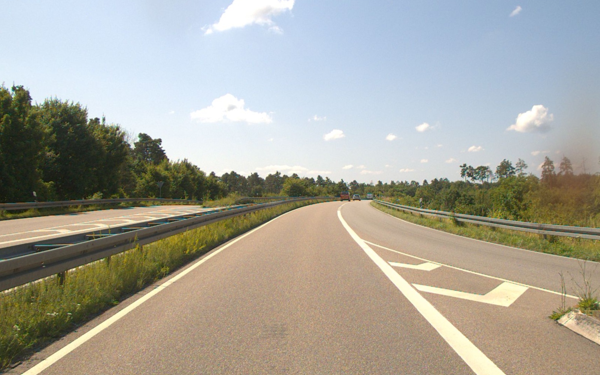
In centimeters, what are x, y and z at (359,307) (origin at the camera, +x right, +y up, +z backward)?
(79, -152, -800)

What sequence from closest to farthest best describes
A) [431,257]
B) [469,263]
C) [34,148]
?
[469,263], [431,257], [34,148]

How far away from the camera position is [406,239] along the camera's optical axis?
20.6m

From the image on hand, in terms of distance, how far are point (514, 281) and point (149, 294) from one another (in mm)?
6139

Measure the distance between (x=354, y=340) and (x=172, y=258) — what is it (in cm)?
716

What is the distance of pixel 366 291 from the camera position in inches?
364

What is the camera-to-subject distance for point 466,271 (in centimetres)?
1183

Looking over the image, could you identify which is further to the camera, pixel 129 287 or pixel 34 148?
pixel 34 148

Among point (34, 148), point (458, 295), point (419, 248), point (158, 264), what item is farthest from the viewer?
point (34, 148)

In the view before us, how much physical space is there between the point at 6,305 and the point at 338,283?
5175 mm

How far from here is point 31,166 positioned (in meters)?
41.1

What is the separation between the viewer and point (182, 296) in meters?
8.87

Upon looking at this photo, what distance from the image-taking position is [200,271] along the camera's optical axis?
11.5 metres

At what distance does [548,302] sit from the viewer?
843 cm

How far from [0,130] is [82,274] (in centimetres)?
3310

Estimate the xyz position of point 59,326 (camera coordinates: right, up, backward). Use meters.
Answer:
(-2.62, -1.44, -6.68)

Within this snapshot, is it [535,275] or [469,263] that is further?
[469,263]

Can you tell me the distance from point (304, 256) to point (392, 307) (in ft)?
21.3

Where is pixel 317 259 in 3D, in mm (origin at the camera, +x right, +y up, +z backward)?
(386, -1563, -13692)

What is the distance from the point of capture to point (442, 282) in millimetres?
10375

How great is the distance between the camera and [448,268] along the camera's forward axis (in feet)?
40.2

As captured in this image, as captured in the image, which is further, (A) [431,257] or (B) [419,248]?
(B) [419,248]

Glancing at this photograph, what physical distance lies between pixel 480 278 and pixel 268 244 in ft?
26.6
